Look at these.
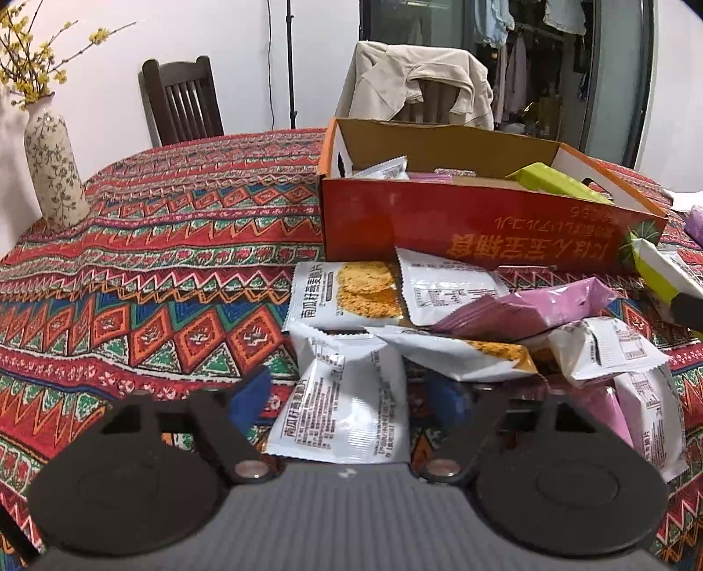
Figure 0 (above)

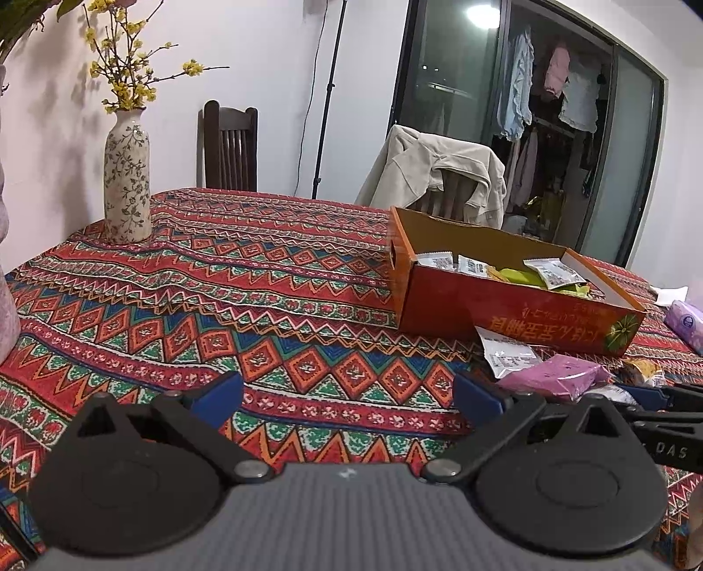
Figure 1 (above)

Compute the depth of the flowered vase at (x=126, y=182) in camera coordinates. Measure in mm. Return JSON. {"value_mm": 347}
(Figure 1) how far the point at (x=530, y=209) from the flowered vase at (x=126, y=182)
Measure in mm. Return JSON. {"value_mm": 4109}
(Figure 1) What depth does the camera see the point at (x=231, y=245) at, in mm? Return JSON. {"value_mm": 419}
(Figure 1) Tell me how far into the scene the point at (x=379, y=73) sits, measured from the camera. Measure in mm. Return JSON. {"value_mm": 1599}
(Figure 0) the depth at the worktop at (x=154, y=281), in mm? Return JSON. {"value_mm": 226}
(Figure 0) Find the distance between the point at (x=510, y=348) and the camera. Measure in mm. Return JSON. {"value_mm": 115}
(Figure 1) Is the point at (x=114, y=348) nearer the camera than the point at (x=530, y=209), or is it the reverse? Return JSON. {"value": "point at (x=114, y=348)"}
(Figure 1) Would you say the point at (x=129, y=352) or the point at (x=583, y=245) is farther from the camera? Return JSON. {"value": "point at (x=583, y=245)"}
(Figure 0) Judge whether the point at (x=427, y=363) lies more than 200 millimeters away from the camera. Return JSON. {"value": false}
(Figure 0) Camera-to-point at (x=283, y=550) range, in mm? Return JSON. {"value_mm": 38}
